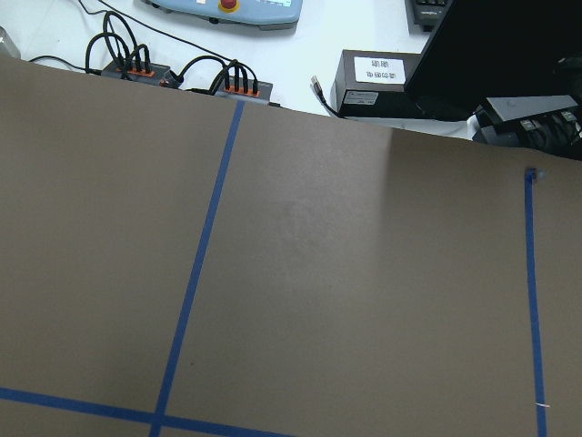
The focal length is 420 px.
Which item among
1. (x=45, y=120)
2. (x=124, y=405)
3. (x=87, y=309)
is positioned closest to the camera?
(x=124, y=405)

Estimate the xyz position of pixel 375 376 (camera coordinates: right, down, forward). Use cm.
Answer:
(9.0, 17.2, 45.5)

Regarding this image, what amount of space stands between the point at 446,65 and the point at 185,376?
1.590 feet

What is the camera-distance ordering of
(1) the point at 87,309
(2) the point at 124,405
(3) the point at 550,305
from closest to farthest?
(2) the point at 124,405, (1) the point at 87,309, (3) the point at 550,305

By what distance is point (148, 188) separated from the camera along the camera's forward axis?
0.517 meters

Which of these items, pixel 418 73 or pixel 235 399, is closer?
pixel 235 399

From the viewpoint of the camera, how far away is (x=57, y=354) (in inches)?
17.21

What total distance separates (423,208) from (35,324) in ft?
1.537

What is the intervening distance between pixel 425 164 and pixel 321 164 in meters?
0.140

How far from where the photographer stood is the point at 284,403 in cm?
43.8

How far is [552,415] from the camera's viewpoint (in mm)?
455

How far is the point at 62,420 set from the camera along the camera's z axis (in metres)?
0.415

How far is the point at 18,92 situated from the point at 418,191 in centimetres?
54.2

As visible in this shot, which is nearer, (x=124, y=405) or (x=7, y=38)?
(x=124, y=405)

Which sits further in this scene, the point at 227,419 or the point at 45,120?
the point at 45,120

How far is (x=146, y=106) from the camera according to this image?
1.846ft

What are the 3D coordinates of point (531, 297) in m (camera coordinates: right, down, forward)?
(0.288, 0.096, 0.505)

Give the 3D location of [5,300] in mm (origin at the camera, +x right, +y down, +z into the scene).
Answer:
(-310, 90, 453)

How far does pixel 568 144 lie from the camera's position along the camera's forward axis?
0.661 meters

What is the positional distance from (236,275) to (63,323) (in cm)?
19.1

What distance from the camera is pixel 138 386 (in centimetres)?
43.2

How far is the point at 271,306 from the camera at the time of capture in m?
0.475

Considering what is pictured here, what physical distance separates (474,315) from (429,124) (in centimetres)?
35.8
